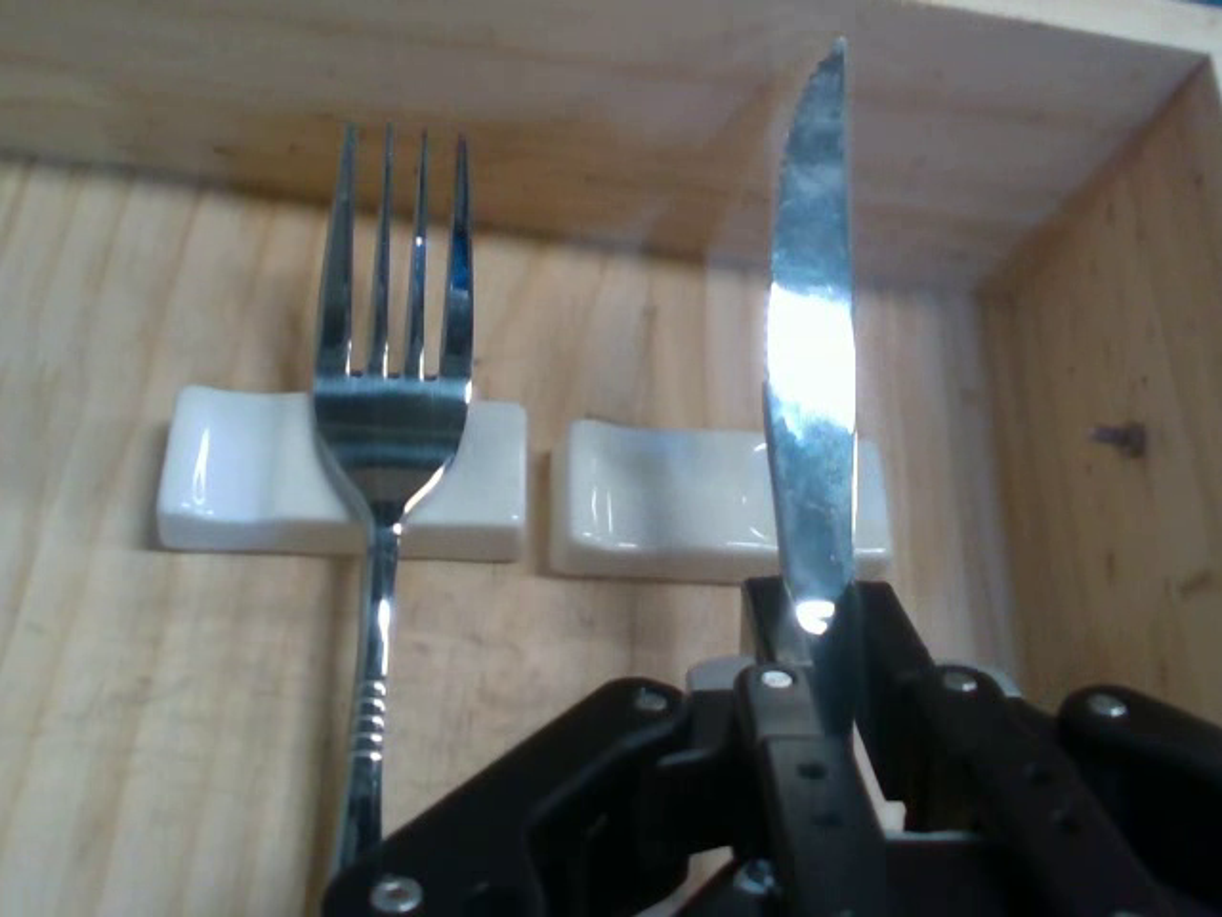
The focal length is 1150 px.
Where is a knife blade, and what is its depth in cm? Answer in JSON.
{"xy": [812, 354], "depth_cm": 18.3}
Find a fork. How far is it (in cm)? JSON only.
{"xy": [388, 428], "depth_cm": 23.7}
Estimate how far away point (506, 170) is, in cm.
28.2
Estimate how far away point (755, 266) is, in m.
0.309
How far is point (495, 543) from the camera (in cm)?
24.9
